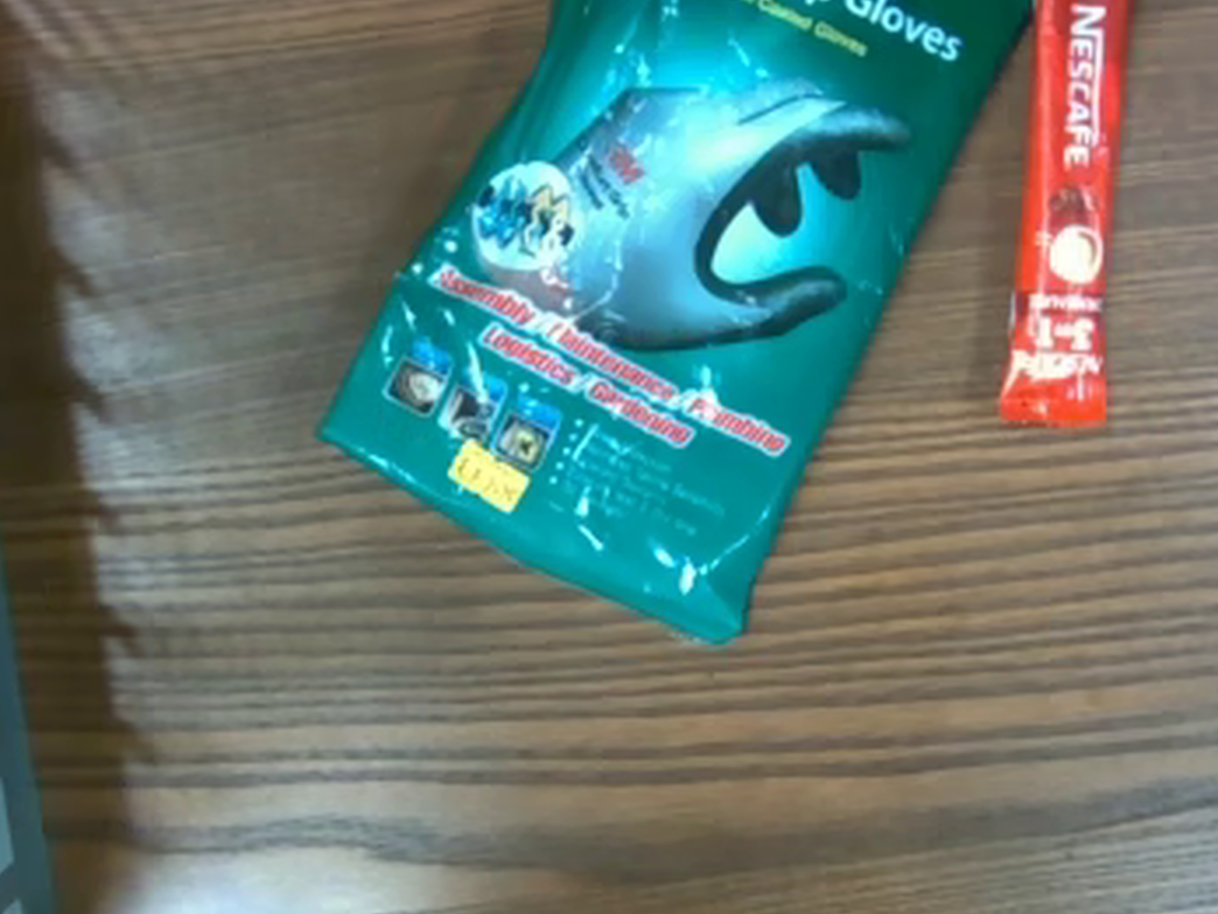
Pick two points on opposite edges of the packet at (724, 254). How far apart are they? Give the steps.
Actual size ≈ 12.6 cm
Edge pixels: (487, 144), (874, 324)
Size in pixels = sqrt((874 - 487)^2 + (324 - 144)^2) = 427 px
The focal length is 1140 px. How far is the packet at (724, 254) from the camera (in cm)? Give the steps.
Depth = focal length * actual size / size in pixels = 1140 * 12.6 / 427 = 33.6 cm
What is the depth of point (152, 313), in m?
0.349
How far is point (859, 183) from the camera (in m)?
0.336
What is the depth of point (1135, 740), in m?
0.366
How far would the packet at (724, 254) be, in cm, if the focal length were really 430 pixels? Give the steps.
Depth = focal length * actual size / size in pixels = 430 * 12.6 / 427 = 12.7 cm
